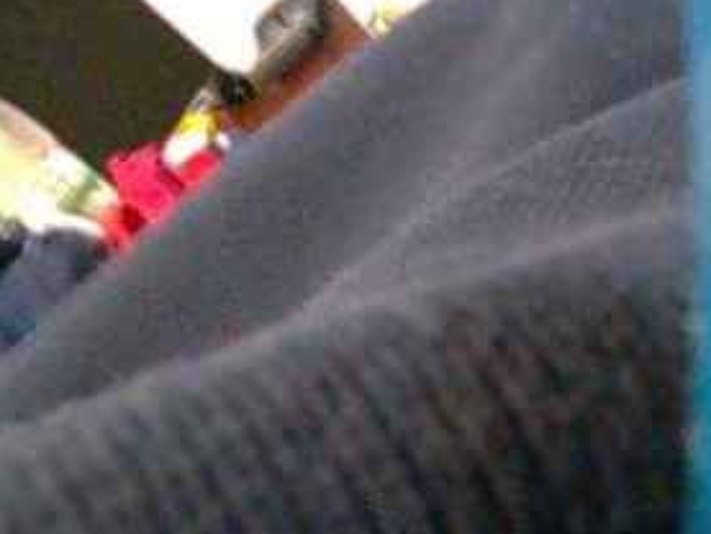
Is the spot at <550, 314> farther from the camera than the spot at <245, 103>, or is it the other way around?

Probably the spot at <245, 103>.

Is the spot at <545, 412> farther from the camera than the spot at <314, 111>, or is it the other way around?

Probably the spot at <314, 111>.

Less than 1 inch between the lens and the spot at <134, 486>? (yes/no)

no

